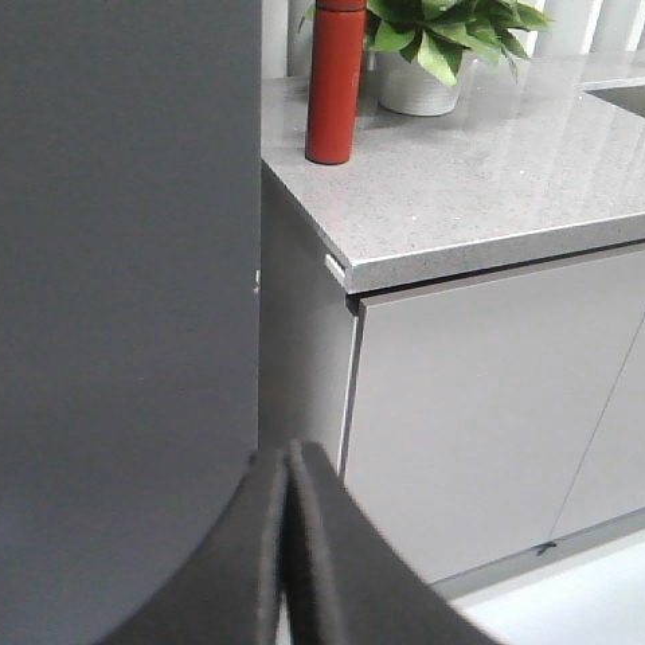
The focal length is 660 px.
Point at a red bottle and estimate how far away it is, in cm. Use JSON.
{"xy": [333, 79], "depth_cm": 84.2}
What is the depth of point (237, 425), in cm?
77.2
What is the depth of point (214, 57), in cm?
53.6
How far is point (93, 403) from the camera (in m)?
0.672
